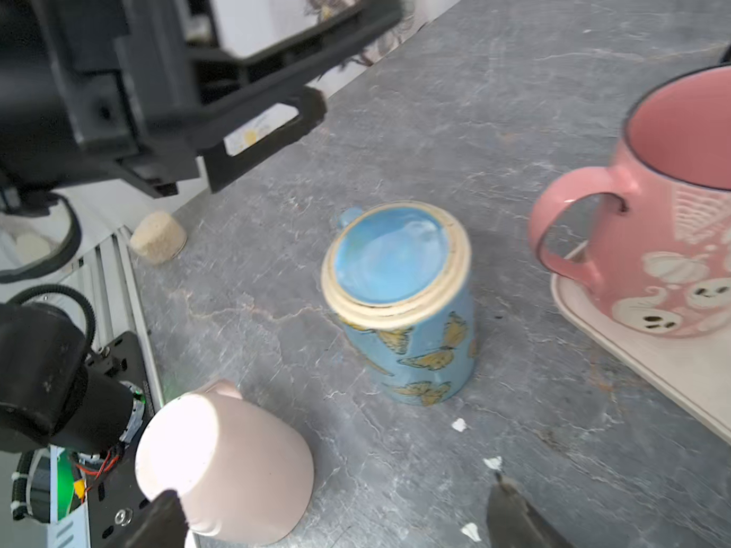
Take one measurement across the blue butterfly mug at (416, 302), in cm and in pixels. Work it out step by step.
Real span: about 7.5 cm
Opposite edges: (332, 309), (472, 299)
Apparent span = sqrt((472 - 332)^2 + (309 - 299)^2) = 140 px
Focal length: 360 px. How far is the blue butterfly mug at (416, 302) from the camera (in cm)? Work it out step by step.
Distance from the camera = focal length * real span / apparent span = 360 * 7.5 / 140 = 19.3 cm
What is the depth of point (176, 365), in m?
0.370
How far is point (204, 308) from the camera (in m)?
0.401
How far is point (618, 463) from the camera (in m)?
0.210
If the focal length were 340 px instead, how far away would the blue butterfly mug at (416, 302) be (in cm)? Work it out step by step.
Distance from the camera = focal length * real span / apparent span = 340 * 7.5 / 140 = 18.2 cm
